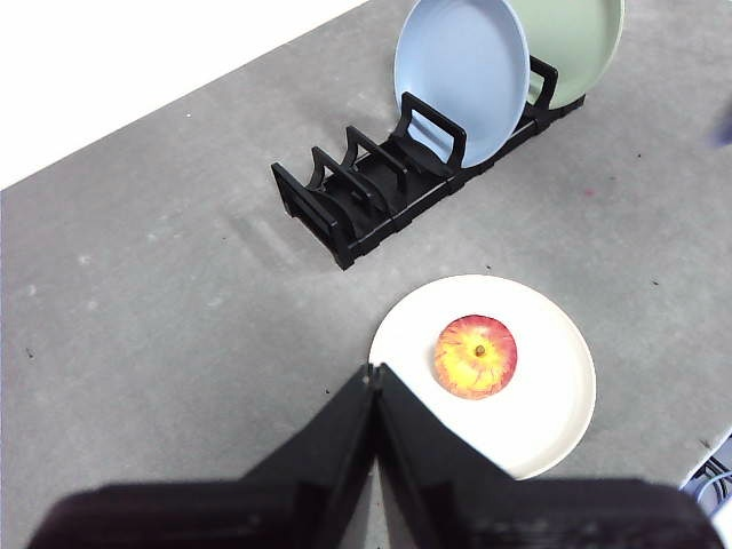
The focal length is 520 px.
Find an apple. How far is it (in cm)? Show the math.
Location: (476, 355)
Opposite edges: (475, 315), (475, 398)
Size in the image = 398 - 315 = 83 px
Real size: about 7.6 cm
Distance from the camera = focal length * real size / size in the image = 520 * 7.6 / 83 = 47.6 cm
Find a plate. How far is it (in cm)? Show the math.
Location: (527, 426)
Opposite edges: (414, 291), (582, 434)
Size in the image = sqrt((582 - 414)^2 + (434 - 291)^2) = 221 px
Real size: about 20.4 cm
Distance from the camera = focal length * real size / size in the image = 520 * 20.4 / 221 = 48.0 cm
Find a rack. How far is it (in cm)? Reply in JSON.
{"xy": [372, 195], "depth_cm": 54.1}
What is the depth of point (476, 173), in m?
0.639
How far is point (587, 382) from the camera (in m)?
0.464
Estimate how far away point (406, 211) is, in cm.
59.6
